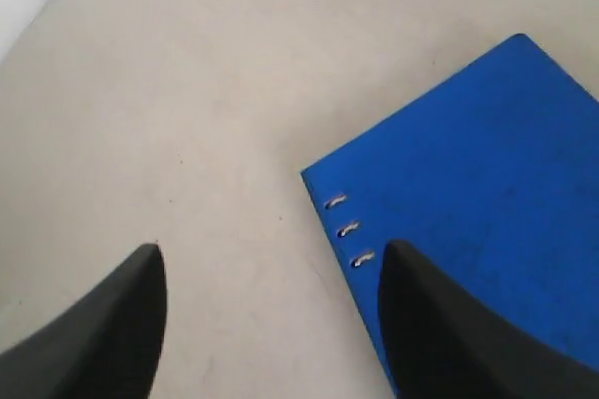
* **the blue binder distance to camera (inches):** 10.5
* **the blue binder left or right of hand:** right
